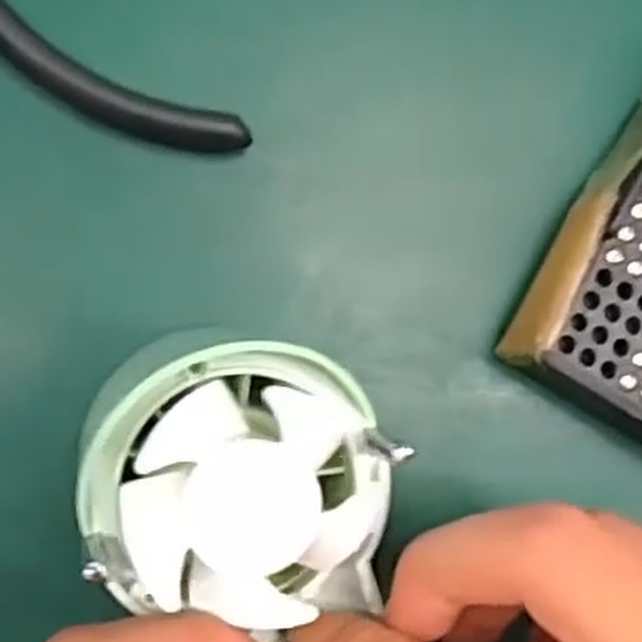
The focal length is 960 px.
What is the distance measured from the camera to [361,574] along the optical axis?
206mm

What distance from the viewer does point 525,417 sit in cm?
24.7

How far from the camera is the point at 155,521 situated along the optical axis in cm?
17.9

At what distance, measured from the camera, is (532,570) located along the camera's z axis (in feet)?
0.56

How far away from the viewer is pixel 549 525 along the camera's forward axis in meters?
0.17

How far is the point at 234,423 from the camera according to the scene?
0.621 ft

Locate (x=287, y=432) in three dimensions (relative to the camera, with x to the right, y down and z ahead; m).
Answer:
(-0.007, 0.022, 0.183)

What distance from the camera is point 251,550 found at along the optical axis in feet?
0.60

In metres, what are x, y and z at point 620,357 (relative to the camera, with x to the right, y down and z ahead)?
(0.071, 0.009, 0.234)

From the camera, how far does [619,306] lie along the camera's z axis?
0.23m

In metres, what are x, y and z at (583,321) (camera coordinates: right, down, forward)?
(0.062, 0.001, 0.233)

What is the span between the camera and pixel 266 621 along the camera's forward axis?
0.18m
